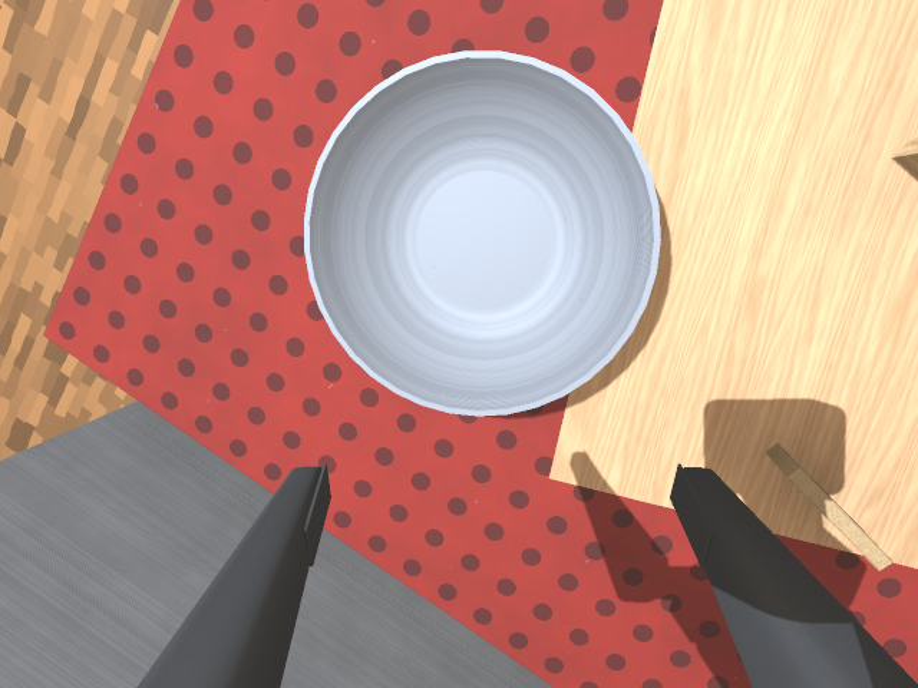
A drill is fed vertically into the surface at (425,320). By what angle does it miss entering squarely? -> ~32 degrees
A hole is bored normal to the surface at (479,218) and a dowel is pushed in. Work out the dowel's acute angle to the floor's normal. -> ~0 degrees
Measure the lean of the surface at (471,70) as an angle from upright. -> ~31 degrees
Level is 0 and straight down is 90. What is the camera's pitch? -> ~74 degrees
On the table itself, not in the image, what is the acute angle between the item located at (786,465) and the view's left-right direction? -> ~44 degrees
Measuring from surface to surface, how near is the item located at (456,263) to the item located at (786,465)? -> ~4.2 inches
